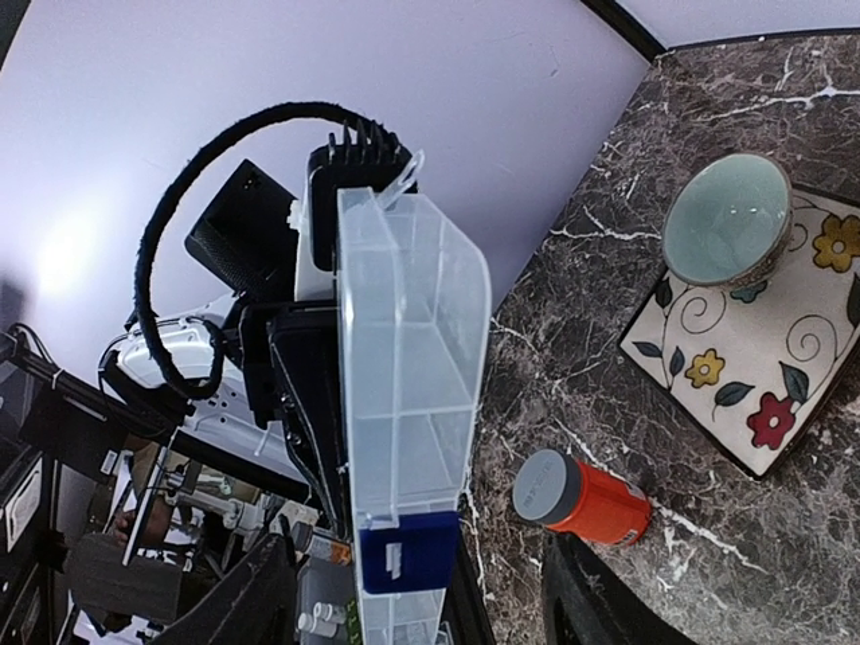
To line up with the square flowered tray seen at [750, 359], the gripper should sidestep right.
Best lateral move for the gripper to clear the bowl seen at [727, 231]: left.
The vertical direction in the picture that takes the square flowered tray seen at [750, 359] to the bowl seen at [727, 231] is up.
